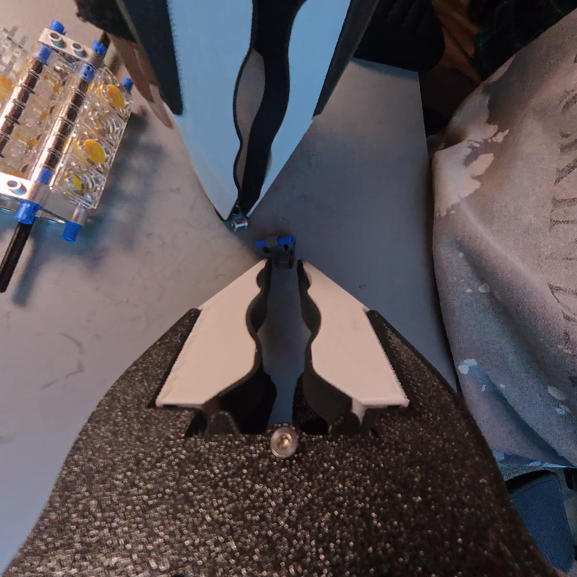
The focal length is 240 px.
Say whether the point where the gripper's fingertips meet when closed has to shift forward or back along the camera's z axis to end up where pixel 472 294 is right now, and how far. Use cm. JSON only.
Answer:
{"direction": "forward", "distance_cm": 2.7}

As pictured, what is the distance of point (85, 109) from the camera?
0.109 metres

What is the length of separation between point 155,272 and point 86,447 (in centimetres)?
9.1

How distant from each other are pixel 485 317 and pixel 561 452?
0.103 metres

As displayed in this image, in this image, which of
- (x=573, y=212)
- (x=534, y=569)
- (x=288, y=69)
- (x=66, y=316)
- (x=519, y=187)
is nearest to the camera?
(x=534, y=569)

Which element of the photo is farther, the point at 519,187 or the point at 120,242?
the point at 519,187

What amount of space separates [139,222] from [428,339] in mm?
219

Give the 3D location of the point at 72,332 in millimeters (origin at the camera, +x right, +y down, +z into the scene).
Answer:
(-100, 20, 112)

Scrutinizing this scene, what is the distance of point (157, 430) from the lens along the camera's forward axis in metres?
0.058

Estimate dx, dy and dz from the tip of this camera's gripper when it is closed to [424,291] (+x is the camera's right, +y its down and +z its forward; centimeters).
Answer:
(11.4, 1.7, 5.1)

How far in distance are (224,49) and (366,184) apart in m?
0.151

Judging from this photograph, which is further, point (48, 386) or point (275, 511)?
point (48, 386)

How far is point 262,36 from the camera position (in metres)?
0.091

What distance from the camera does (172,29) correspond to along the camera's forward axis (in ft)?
0.218

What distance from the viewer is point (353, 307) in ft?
0.322

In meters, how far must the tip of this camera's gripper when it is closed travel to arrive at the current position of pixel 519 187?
0.175

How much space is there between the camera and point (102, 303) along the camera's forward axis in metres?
0.118

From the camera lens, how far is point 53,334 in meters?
0.109

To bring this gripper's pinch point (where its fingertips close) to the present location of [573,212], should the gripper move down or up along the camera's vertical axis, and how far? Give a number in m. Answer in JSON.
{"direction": "up", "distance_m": 0.032}

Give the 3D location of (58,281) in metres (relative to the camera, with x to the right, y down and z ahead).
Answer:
(-0.108, -0.003, 0.113)

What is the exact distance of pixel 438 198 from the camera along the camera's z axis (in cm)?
20.2

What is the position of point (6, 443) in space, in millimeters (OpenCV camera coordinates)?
(-113, 62, 97)

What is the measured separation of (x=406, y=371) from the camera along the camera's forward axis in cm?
7.2

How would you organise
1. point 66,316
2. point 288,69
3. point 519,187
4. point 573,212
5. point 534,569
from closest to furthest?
point 534,569, point 288,69, point 66,316, point 573,212, point 519,187

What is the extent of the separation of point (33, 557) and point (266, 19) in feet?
0.497

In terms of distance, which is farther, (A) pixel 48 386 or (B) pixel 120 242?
(B) pixel 120 242

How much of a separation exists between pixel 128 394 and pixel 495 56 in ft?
4.193
